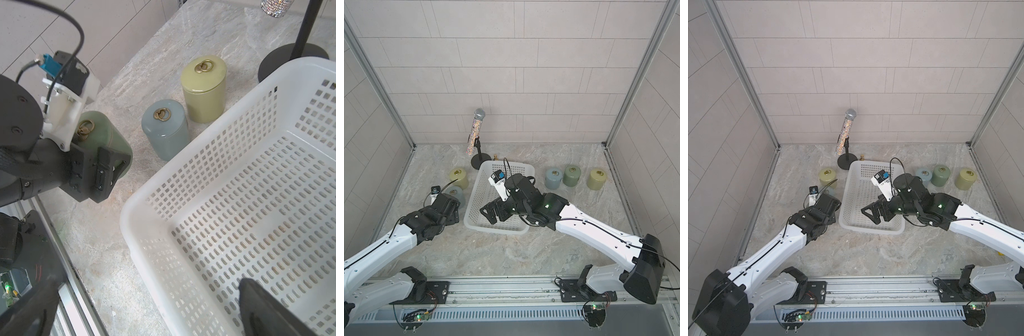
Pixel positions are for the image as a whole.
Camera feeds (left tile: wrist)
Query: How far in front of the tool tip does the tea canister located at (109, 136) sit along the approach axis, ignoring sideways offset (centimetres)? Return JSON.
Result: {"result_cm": 17.9}
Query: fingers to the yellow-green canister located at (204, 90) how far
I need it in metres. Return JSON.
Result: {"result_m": 0.309}
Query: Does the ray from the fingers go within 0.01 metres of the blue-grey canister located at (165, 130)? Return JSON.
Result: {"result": false}
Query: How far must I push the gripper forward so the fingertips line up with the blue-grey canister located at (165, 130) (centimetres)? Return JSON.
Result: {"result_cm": 25.3}
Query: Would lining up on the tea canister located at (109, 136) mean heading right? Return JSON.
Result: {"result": false}
